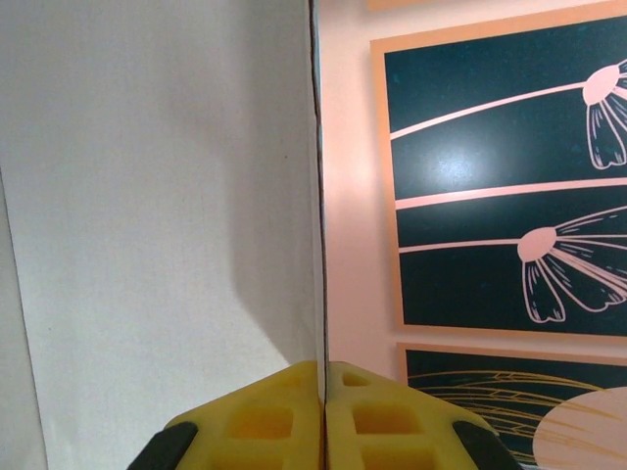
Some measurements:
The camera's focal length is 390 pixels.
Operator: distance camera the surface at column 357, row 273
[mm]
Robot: Somewhere near 455 mm.
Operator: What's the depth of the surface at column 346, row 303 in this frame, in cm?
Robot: Its depth is about 48.2 cm.
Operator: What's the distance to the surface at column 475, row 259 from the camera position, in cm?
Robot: 40.6 cm, roughly.
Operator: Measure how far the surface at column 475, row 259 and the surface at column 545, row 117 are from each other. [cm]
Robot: I get 15.2 cm.
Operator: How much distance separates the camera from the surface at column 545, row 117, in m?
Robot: The camera is 0.321 m from the surface at column 545, row 117.
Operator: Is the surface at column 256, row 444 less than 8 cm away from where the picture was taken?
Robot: Yes
